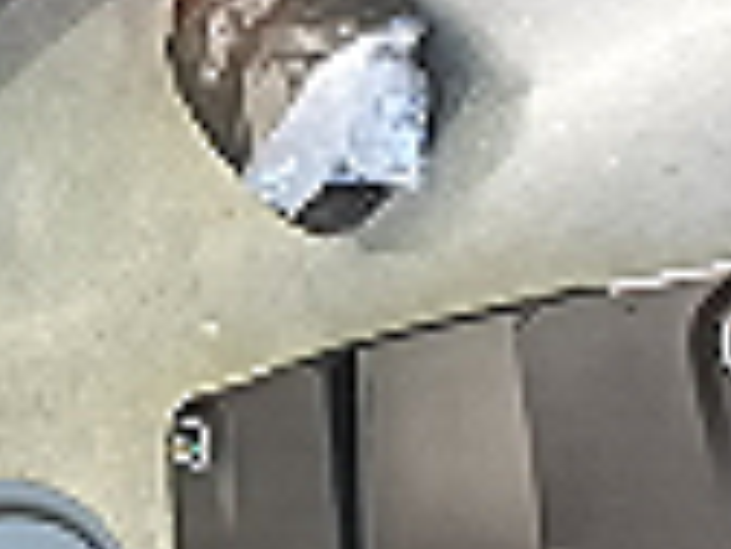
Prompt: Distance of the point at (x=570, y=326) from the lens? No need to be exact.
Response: Its depth is about 0.57 m.

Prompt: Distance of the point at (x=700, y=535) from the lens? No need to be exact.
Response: Its depth is about 0.49 m.

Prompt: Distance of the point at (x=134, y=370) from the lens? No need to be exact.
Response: Its depth is about 1.27 m.

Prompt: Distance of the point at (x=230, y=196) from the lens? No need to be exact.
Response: Its depth is about 1.16 m.

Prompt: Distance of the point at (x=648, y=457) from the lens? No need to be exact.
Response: Its depth is about 0.52 m.

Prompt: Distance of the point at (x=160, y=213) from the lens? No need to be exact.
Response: Its depth is about 1.25 m.

